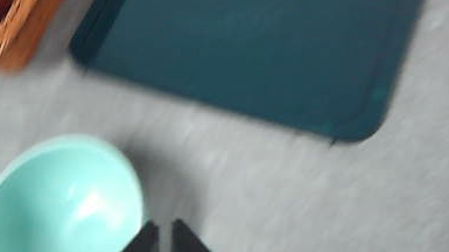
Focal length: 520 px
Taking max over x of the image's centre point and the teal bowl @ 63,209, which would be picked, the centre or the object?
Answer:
the centre
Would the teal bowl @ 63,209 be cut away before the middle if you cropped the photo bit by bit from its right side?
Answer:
no
